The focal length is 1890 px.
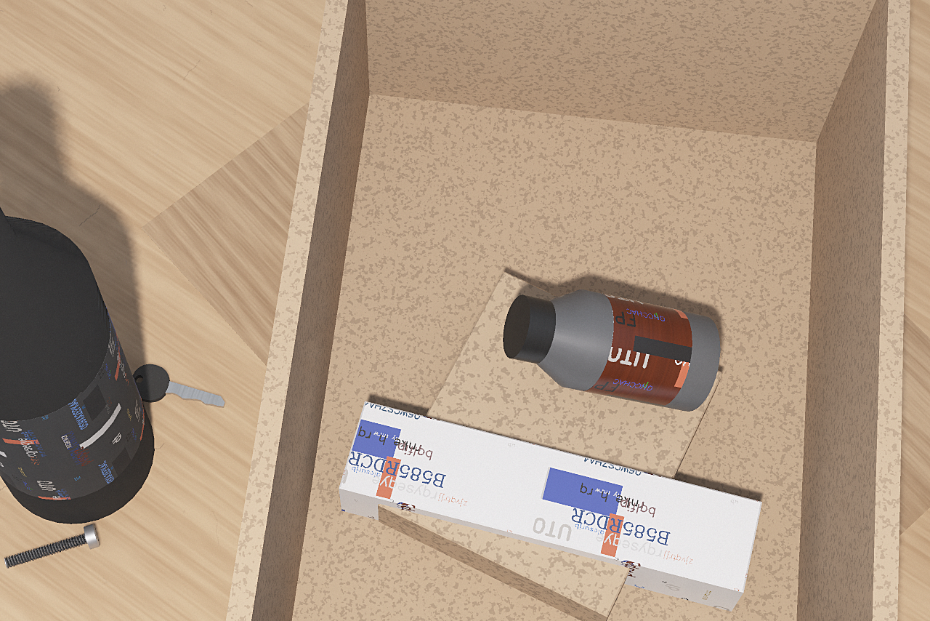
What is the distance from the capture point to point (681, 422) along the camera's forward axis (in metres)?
0.91

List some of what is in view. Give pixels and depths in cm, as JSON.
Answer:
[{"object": "box", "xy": [554, 502], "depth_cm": 88.7}, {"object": "bolt", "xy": [56, 547], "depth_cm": 90.7}]

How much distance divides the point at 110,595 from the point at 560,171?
31.8 centimetres

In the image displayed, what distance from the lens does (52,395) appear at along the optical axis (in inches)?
30.26

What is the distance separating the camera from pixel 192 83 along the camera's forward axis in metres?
1.02

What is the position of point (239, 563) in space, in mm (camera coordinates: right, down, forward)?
(-88, 99, 740)

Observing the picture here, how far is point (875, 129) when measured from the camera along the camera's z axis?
0.84 m

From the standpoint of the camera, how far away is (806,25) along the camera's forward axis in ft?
2.97

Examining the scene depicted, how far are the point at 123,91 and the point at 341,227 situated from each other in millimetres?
164

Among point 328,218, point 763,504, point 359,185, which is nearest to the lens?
point 328,218

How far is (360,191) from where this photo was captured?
38.97 inches

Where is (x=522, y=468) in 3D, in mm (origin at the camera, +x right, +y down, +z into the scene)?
(27, 75, 893)

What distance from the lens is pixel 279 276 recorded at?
0.97 metres

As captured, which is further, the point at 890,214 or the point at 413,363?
the point at 413,363

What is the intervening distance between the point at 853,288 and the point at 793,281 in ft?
0.40

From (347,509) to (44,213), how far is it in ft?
0.75

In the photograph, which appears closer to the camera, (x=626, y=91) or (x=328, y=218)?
(x=328, y=218)

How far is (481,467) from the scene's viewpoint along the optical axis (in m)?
0.89
